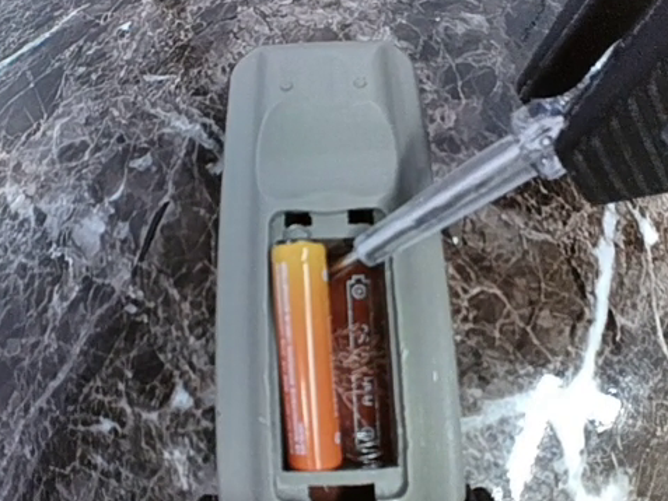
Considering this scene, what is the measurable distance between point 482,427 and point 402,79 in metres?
0.09

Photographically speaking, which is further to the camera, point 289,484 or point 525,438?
point 525,438

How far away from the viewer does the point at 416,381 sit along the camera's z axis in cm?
8.7

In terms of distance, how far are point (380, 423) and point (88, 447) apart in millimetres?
71

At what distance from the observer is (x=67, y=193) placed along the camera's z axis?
4.81 inches

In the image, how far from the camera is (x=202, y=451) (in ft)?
0.33

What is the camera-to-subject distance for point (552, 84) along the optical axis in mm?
69

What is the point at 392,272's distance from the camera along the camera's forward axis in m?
0.09

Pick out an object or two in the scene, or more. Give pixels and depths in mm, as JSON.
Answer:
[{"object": "remote control", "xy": [339, 133], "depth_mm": 105}]

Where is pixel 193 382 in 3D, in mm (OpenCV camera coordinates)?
(-33, 31, 106)

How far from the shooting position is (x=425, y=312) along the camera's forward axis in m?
0.09

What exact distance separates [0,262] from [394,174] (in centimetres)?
11.1

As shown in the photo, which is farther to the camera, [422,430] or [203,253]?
[203,253]

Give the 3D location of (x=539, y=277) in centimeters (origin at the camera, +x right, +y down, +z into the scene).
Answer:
(5.3, 0.7, 11.5)

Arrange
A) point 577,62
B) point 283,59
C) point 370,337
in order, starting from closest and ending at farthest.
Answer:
point 577,62
point 370,337
point 283,59

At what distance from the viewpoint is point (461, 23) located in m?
0.14

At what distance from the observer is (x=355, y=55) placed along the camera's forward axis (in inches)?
4.53

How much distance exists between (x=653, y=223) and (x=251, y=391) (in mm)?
120
